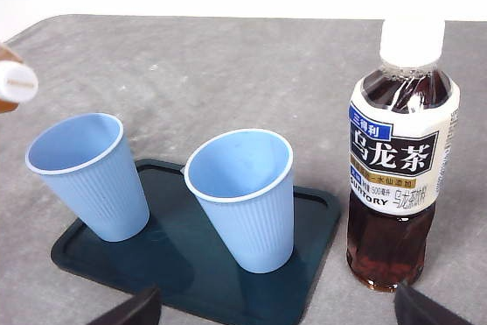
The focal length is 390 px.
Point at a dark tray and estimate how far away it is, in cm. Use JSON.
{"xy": [177, 254], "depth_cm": 37.3}
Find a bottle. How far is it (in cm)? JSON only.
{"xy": [405, 103], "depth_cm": 20.5}
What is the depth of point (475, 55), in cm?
53.6
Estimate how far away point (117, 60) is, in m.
0.672
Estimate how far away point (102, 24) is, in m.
0.793
